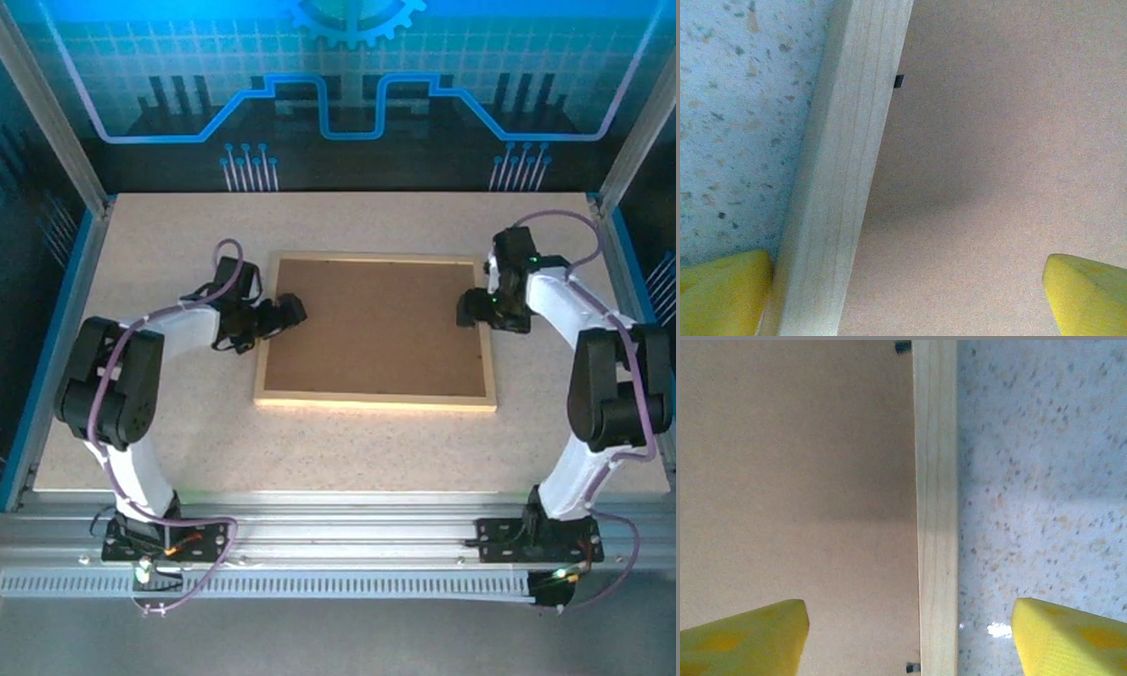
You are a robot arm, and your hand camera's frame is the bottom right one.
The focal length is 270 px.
The forward offset of the board at (x=799, y=479) from the gripper's fingertips along the tool axis is 68 millimeters.
The left/right gap between the gripper fingers and the board at (x=799, y=479) measures 57 millimeters to the left.
To aim directly at the board at (x=799, y=479), the end effector must shift, in its own camera frame, up.
